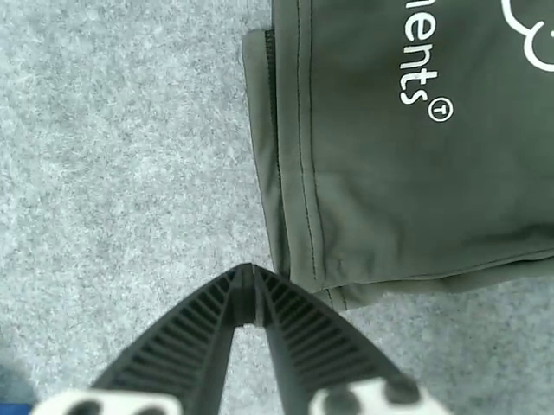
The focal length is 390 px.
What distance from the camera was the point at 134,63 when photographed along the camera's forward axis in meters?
0.207

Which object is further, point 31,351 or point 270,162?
point 31,351

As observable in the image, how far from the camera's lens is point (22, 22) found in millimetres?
203

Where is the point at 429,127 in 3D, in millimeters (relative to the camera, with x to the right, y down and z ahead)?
(77, -41, 197)

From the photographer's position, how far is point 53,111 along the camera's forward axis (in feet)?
0.695

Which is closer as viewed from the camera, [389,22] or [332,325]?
[332,325]

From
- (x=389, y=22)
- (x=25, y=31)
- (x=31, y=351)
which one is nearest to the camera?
(x=389, y=22)

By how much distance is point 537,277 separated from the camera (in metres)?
0.216

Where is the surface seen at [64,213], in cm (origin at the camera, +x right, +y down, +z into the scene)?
(-11.9, 0.3, 22.2)

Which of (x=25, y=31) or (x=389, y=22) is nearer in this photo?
(x=389, y=22)

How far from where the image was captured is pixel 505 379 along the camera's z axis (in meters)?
0.231

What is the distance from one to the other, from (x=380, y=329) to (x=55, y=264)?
193mm

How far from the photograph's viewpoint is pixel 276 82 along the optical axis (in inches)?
7.69

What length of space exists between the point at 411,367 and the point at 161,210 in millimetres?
173

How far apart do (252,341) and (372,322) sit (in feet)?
0.236

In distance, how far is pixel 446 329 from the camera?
8.93 inches

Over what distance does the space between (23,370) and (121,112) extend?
0.173 m

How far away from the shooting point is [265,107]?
19.8 cm

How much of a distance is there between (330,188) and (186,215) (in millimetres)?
82

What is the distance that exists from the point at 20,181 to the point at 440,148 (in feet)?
0.751

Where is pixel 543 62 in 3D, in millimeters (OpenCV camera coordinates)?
(129, -70, 188)

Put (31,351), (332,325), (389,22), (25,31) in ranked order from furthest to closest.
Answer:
(31,351) → (25,31) → (389,22) → (332,325)

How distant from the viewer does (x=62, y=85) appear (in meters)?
0.209
